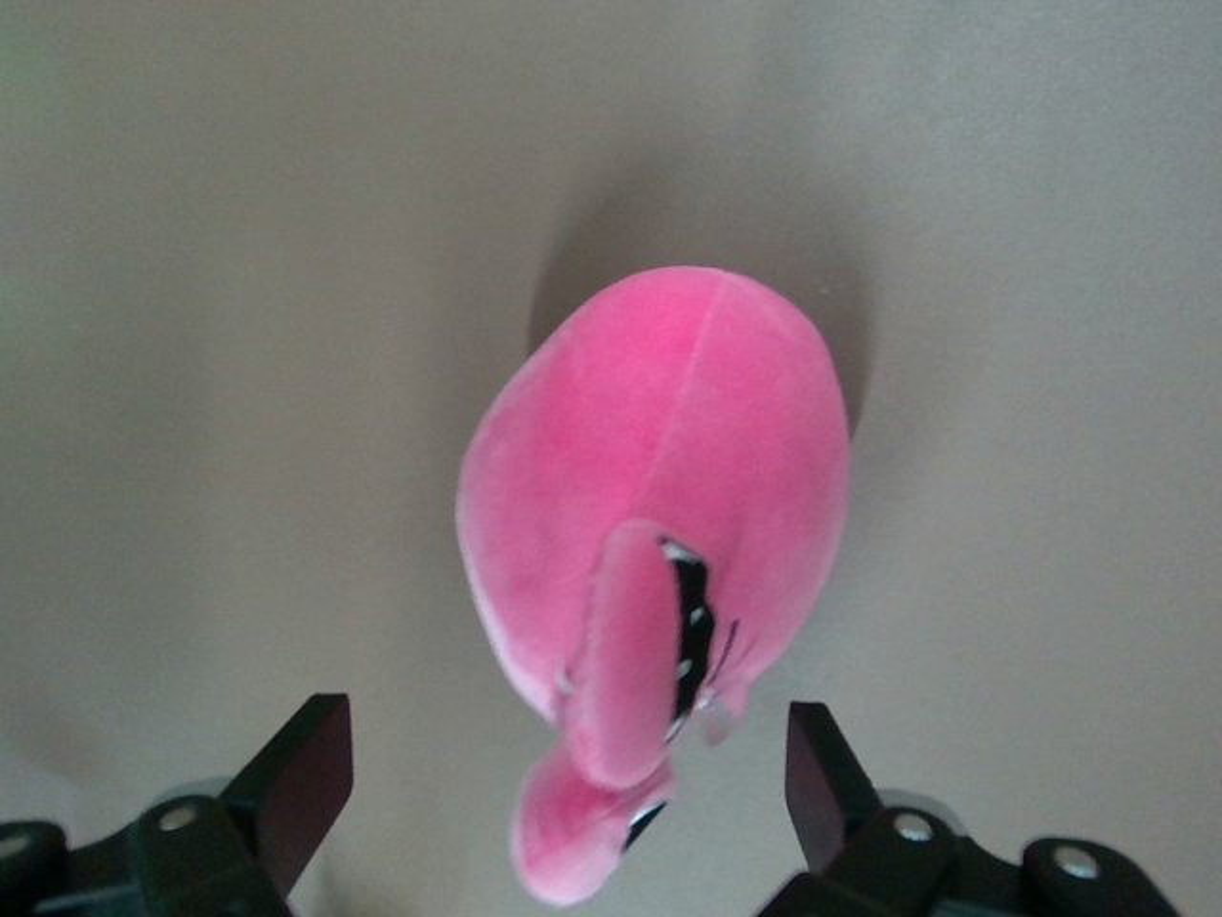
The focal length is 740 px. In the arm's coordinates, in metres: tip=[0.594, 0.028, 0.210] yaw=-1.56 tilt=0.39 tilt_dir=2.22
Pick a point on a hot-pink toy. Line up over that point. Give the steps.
Hot-pink toy: pixel (655, 476)
Going straight down, the gripper lands at: (588, 715)
Offset right in the picture ≈ 0.004 m
Offset up in the picture ≈ 0.046 m
Picture right, in the arm's axes = (cos(yaw), sin(yaw)) = (cos(-1.56), sin(-1.56)) = (0.011, -1.000)
Picture up, in the arm's axes = (-sin(yaw), cos(yaw)) = (1.000, 0.011)
Move = offset right × picture right + offset up × picture up = 0.004 × (0.011, -1.000) + 0.046 × (1.000, 0.011) = (0.046, -0.003) m
Target = tip + move = (0.594, 0.028) + (0.046, -0.003) = (0.640, 0.025) m
Distance to move = √(0.046² + (-0.003)²) = 0.046 m
Lined up before the move (within 0.02 m)? 0.046 ≥ 0.02, so no
